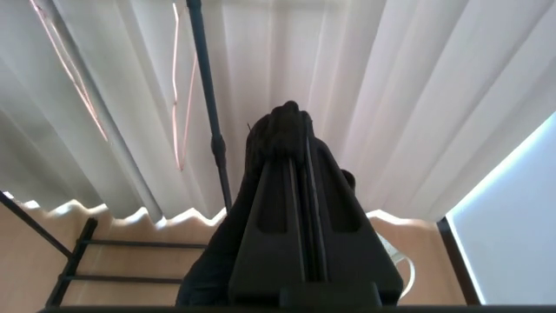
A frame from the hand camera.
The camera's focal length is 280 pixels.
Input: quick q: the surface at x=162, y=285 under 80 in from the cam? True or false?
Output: True.
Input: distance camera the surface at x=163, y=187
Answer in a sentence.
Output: The surface at x=163, y=187 has a depth from the camera of 49.0 in.
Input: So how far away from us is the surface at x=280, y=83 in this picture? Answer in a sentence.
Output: The range from the camera to the surface at x=280, y=83 is 33.2 in.
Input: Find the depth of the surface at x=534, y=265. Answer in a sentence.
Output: The camera is separated from the surface at x=534, y=265 by 37.4 in.
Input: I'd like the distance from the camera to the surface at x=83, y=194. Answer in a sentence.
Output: The surface at x=83, y=194 has a depth from the camera of 51.8 in.
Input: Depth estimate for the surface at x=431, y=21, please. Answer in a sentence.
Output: The surface at x=431, y=21 sits 26.2 in from the camera.
